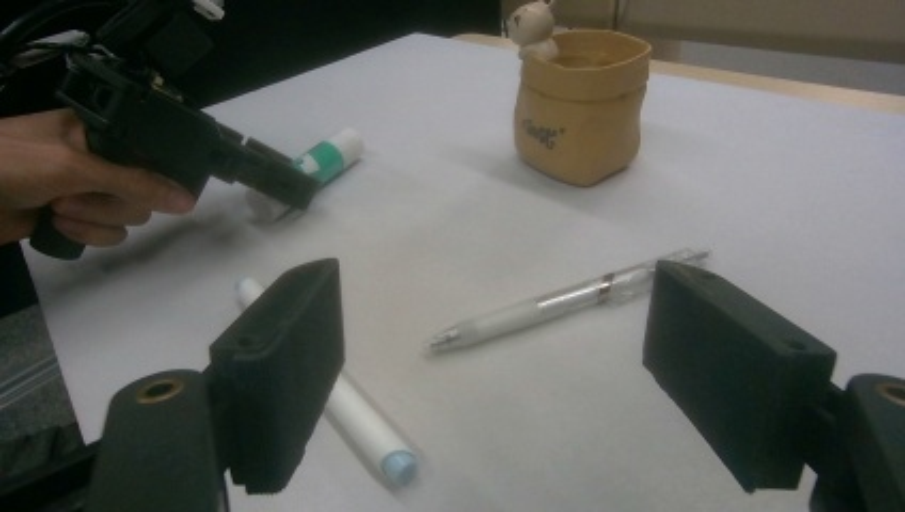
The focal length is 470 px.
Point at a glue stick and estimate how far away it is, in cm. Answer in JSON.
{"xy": [331, 156], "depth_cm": 33.6}
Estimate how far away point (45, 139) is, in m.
0.246
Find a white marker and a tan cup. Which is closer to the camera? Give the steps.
White marker: at (378, 444), depth ≈ 17.1 cm
Tan cup: at (577, 124), depth ≈ 27.7 cm
Comparison: 17.1 < 27.7
Closer to the camera: white marker
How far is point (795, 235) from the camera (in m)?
0.247
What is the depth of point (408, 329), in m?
0.223
